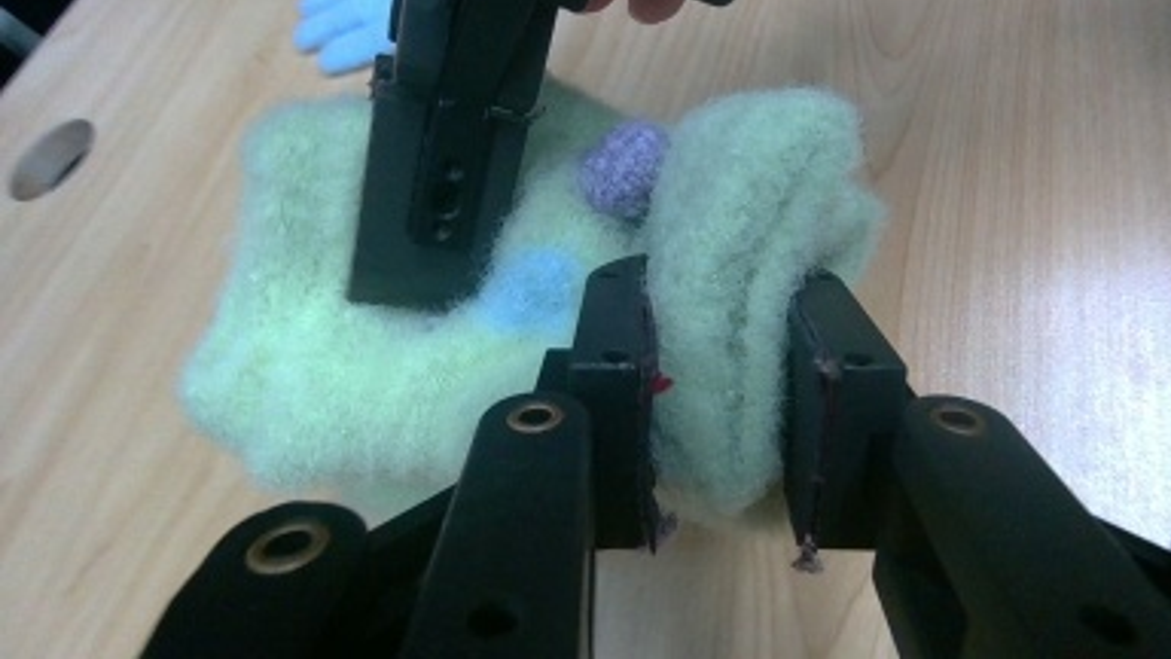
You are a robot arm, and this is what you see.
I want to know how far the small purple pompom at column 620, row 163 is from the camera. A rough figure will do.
4 in
